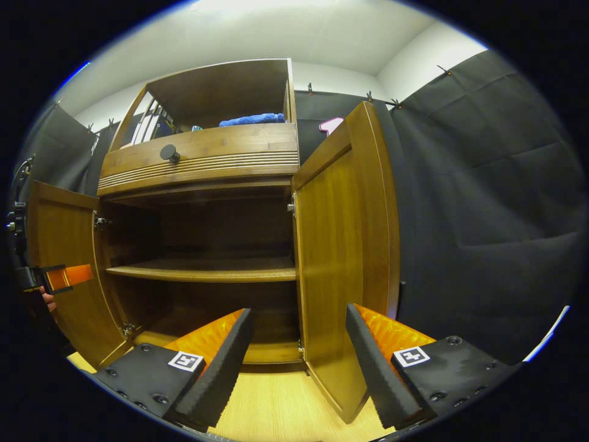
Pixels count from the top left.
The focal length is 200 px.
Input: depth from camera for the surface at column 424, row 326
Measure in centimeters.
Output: 73.6
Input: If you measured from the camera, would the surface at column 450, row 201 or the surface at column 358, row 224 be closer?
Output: surface at column 358, row 224
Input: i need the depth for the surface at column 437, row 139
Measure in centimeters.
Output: 78.9
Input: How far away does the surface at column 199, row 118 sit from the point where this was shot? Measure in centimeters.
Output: 83.0
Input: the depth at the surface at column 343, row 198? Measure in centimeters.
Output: 18.8
